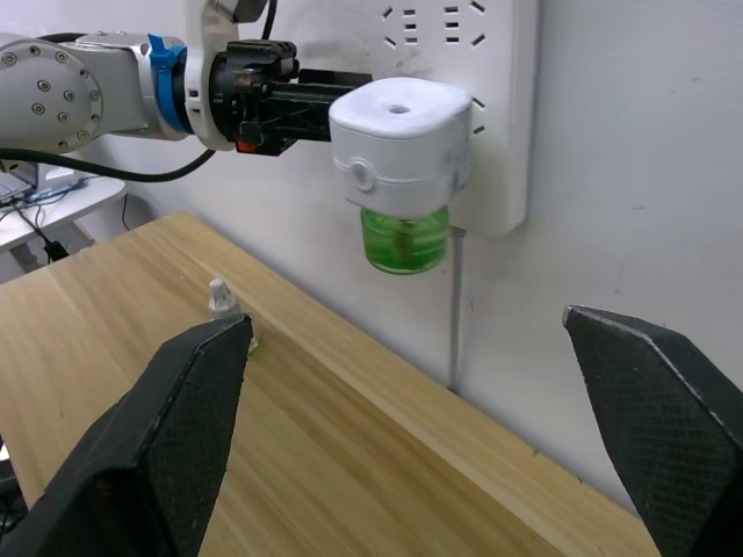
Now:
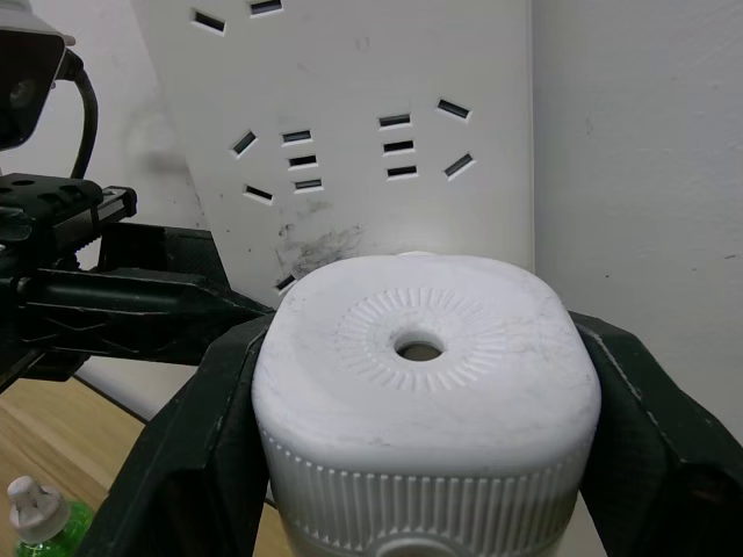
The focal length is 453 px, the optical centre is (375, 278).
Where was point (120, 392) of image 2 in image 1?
[267, 256]
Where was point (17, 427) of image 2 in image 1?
[199, 270]
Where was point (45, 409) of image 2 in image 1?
[216, 261]
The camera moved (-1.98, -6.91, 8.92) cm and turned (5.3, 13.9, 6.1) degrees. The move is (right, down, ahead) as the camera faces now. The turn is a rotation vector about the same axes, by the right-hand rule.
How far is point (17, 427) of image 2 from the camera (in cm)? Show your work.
In image 1: (199, 270)
Lens distortion: too large to triangulate
Estimated depth ≈ 41.6 cm
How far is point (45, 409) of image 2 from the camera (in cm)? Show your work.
In image 1: (216, 261)
Lens distortion: too large to triangulate
Estimated depth ≈ 43.4 cm
